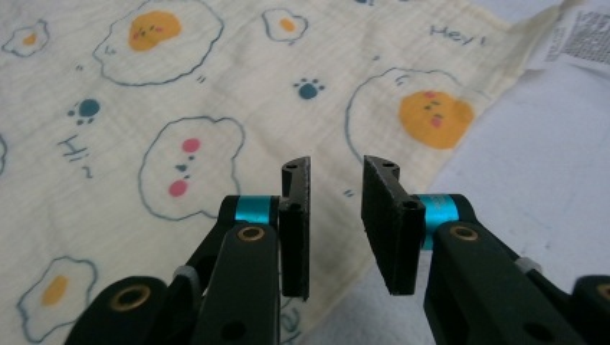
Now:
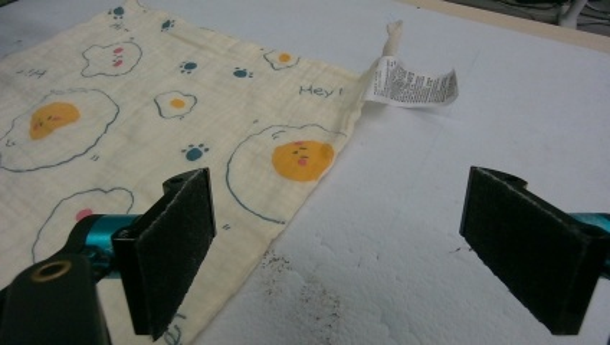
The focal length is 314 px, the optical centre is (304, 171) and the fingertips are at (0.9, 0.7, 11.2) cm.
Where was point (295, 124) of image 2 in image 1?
[422, 68]
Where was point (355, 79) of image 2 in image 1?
[504, 29]
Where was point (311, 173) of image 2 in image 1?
[447, 139]
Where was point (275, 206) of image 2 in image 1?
[405, 175]
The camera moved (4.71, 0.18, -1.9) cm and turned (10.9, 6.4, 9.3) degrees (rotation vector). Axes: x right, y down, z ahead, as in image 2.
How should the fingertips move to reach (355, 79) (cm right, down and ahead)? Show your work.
In image 1: (504, 29)
Lens distortion: small
With the camera's turn undone = (504, 29) rotated by (-10.9, -6.4, -9.3) degrees = (429, 78)
Parallax in x = 429 - 355 = 74 px
Pixels from centre = 429 - 304 = 125 px
Depth = (focal length × move right - pixels from centre × move ahead) / parallax = (314 × 4.71 - 125 × (-1.9)) / 74 = (1478.94 - (-237.5)) / 74 = 1716.44 / 74 = 23.2 cm
Right of the camera = (x - centre x) × depth / focal length = (355 - 304) × 23.2 / 314 = 3.8 cm
Down from the camera = (y - centre y) × depth / focal length = (79 - 171) × 23.2 / 314 = -6.8 cm
Offset = (right, down, depth) - fingertips = (3.8, -6.8, 23.2) - (0.9, 0.7, 11.2) = (2.9, -7.5, 12.0) cm
Between the fingers? no
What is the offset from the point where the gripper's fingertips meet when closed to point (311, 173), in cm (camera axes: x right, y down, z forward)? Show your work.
In image 1: (447, 139)
Lens distortion: small
With the camera's turn undone = (447, 139) rotated by (-10.9, -6.4, -9.3) degrees = (404, 180)
Parallax in x = 404 - 311 = 93 px
Pixels from centre = 404 - 304 = 100 px
Depth = (focal length × move right - pixels from centre × move ahead) / parallax = (314 × 4.71 - 100 × (-1.9)) / 93 = (1478.94 - (-190)) / 93 = 1668.94 / 93 = 17.9 cm
Right of the camera = (x - centre x) × depth / focal length = (311 - 304) × 17.9 / 314 = 0.4 cm
Down from the camera = (y - centre y) × depth / focal length = (173 - 171) × 17.9 / 314 = 0.1 cm
Offset = (right, down, depth) - fingertips = (0.4, 0.1, 17.9) - (0.9, 0.7, 11.2) = (-0.5, -0.6, 6.7) cm
Between the fingers? no
